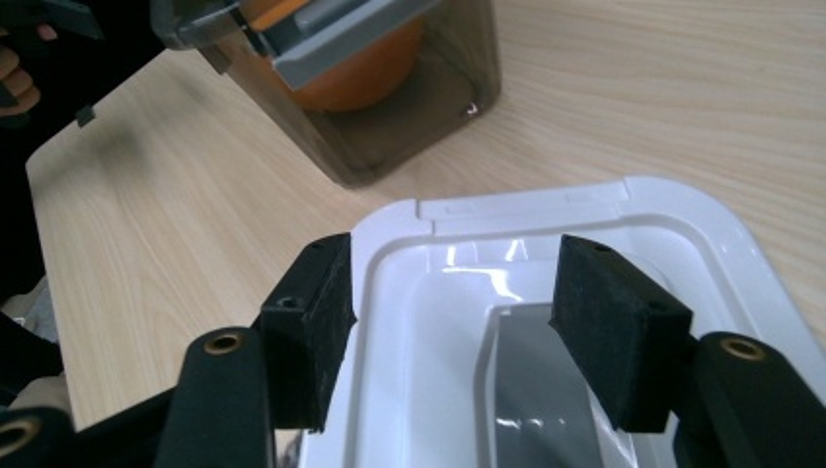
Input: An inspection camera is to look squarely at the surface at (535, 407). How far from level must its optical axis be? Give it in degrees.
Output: 82
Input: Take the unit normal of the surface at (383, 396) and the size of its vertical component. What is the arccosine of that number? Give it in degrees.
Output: 10
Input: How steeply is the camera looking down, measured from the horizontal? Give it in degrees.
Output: 50
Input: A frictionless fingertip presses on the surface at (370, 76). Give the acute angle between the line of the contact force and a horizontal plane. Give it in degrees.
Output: 8
